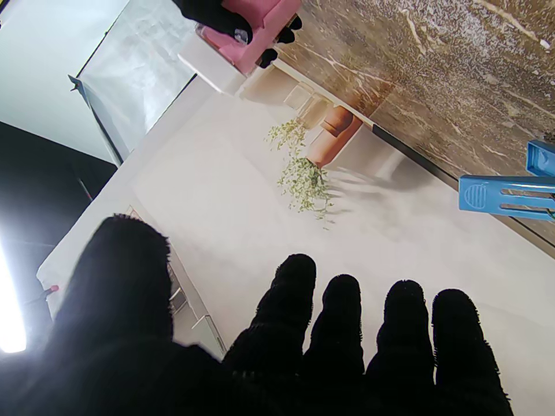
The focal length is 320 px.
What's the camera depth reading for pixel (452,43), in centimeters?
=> Around 22.7 cm.
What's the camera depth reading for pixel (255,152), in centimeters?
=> Around 88.5 cm.
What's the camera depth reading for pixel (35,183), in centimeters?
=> Around 333.3 cm.
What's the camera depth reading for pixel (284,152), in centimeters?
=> Around 83.4 cm.
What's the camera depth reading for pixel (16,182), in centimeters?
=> Around 320.9 cm.
